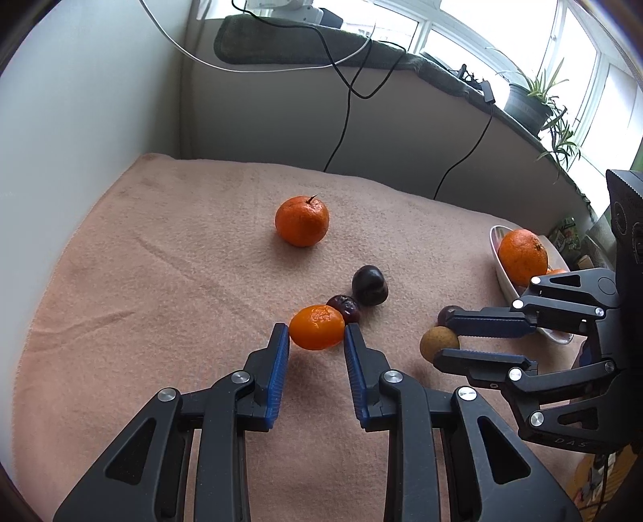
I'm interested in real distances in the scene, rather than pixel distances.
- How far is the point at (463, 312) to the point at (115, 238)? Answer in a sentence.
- It's about 0.253 metres.
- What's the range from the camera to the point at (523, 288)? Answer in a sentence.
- It's 0.220 metres away.
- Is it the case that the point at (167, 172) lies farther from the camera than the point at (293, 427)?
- yes
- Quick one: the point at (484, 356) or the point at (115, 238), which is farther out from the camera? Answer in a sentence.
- I think the point at (115, 238).
